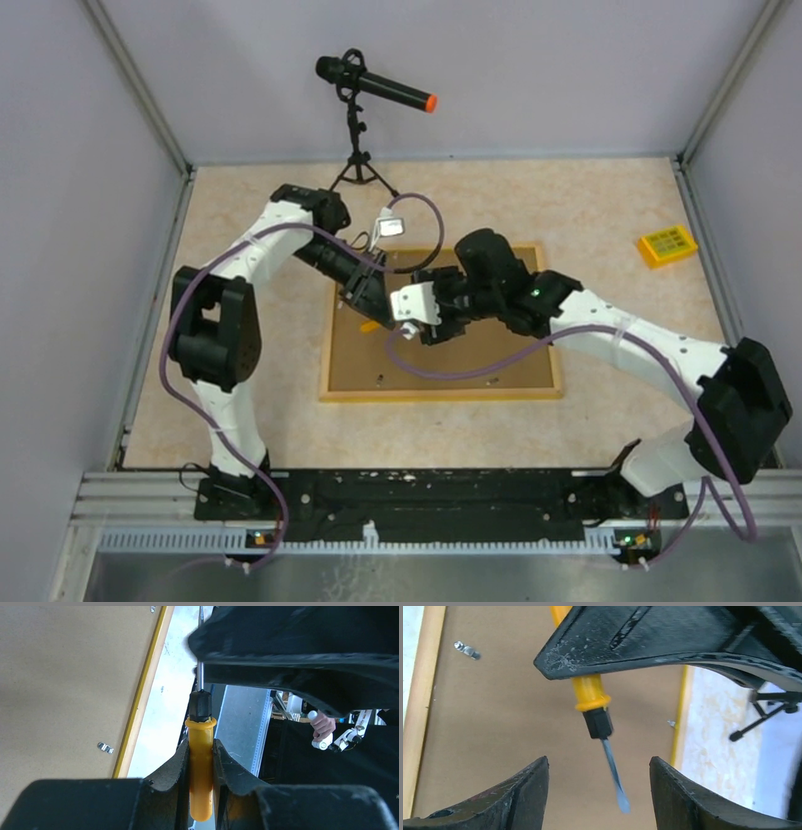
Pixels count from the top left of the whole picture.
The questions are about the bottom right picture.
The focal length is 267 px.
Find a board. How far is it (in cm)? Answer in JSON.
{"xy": [505, 714], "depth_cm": 27.1}
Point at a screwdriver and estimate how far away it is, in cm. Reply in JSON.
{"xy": [591, 690], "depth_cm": 12.8}
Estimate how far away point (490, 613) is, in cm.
25.8
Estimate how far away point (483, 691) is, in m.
0.259
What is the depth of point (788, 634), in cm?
10.0
